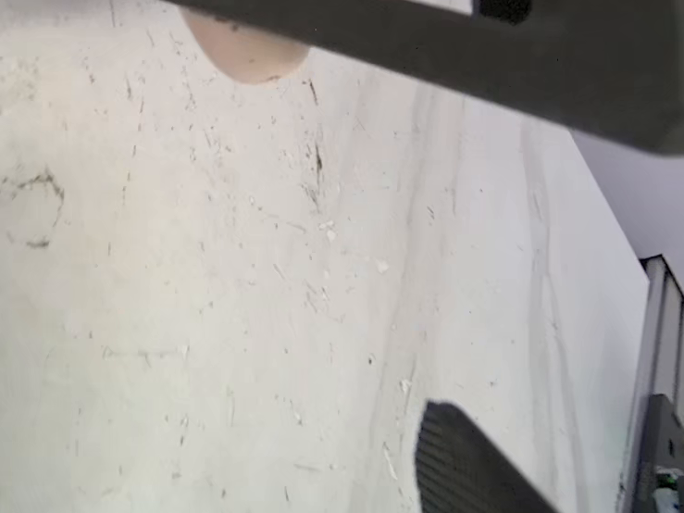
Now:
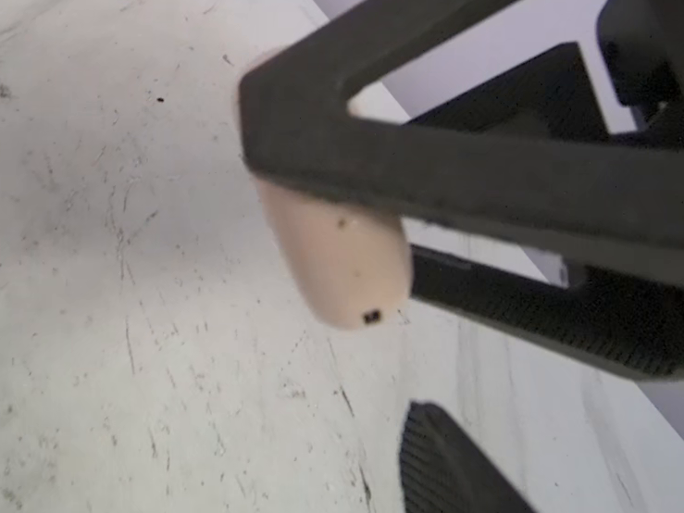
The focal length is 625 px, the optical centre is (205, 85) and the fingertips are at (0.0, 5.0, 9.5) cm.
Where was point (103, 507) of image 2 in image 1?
[78, 128]
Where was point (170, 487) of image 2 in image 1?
[142, 125]
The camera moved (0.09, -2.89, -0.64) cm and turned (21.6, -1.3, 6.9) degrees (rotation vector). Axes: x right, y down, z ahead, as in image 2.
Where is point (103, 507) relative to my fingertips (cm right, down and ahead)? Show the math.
Match in image 1: (78, 128)
Lens distortion: small, but non-square pixels can throw off triangulation
Estimated depth ~ 18.8 cm
Right of the camera ~ -3.1 cm
Down from the camera ~ 11.9 cm
Offset = (right, down, depth) - fingertips = (-3.1, 11.9, 18.8) - (0.0, 5.0, 9.5) = (-3.1, 6.9, 9.3) cm
Between the fingers? no
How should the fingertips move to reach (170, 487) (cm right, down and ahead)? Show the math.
Match in image 1: (142, 125)
Lens distortion: small, but non-square pixels can throw off triangulation
Estimated depth ~ 20.7 cm
Right of the camera ~ -1.1 cm
Down from the camera ~ 12.5 cm
Offset = (right, down, depth) - fingertips = (-1.1, 12.5, 20.7) - (0.0, 5.0, 9.5) = (-1.1, 7.5, 11.2) cm
Between the fingers? no
